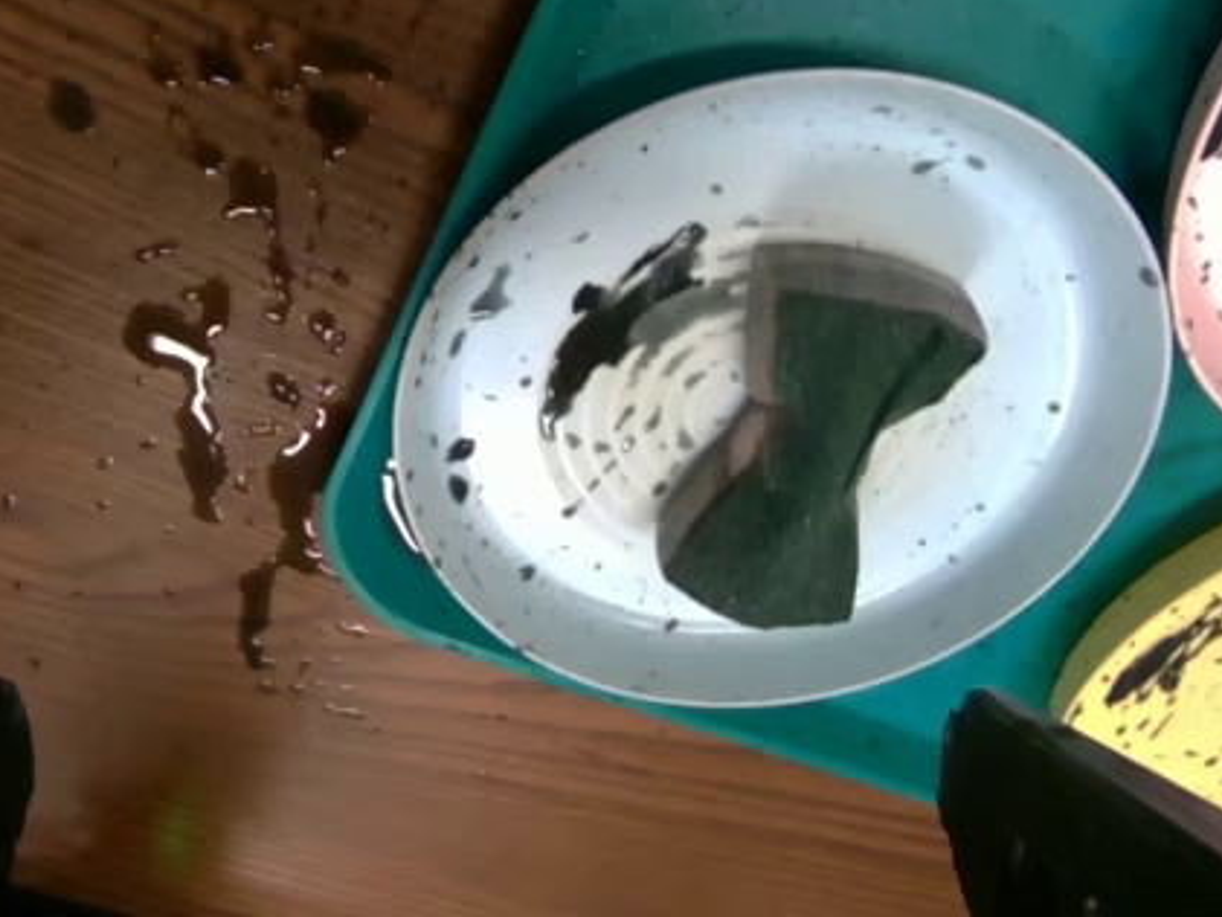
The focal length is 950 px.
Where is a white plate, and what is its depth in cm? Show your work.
Position in the image: (875, 161)
Opposite edges: (400, 472), (1162, 303)
Span in pixels = √((1162 − 400)² + (472 − 303)²) = 781 px
Actual span ≈ 18.4 cm
Distance from the camera = focal length × actual span / span in pixels = 950 × 18.4 / 781 = 22.4 cm
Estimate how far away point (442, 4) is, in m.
0.202
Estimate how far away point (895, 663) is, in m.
0.274
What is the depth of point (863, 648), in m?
0.279
